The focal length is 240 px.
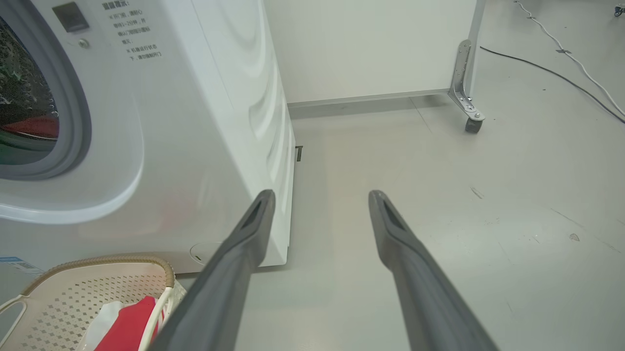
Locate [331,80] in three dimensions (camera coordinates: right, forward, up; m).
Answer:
(0.068, 0.772, 0.301)

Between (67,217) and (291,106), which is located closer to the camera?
(67,217)

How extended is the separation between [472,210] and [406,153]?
23.1cm

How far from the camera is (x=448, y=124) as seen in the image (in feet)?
2.526

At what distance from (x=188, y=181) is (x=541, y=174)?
2.523ft

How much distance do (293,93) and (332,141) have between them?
0.687ft

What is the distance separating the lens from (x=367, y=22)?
2.134 feet

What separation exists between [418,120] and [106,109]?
809 millimetres

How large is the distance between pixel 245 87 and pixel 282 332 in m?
0.389

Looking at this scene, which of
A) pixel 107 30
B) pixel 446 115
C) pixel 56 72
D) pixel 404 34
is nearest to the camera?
pixel 107 30

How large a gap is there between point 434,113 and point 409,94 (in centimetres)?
11.2

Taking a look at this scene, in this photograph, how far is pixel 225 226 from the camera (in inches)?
14.18

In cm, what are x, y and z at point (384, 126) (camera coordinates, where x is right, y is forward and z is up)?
(24.5, 80.4, 15.9)

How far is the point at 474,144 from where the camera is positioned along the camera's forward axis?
26.94 inches

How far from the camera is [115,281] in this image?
0.407 metres

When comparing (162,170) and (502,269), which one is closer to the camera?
(162,170)

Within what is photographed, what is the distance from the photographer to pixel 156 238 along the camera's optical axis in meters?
0.375

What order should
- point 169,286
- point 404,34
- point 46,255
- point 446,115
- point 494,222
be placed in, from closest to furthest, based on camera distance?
point 169,286 → point 46,255 → point 494,222 → point 404,34 → point 446,115

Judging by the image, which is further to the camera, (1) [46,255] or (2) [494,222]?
(2) [494,222]

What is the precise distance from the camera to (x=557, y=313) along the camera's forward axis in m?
0.364

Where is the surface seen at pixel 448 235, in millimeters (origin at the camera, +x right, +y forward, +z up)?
(284, 493, -127)

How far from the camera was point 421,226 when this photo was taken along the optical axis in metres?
0.516

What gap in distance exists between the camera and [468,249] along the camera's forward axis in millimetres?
465
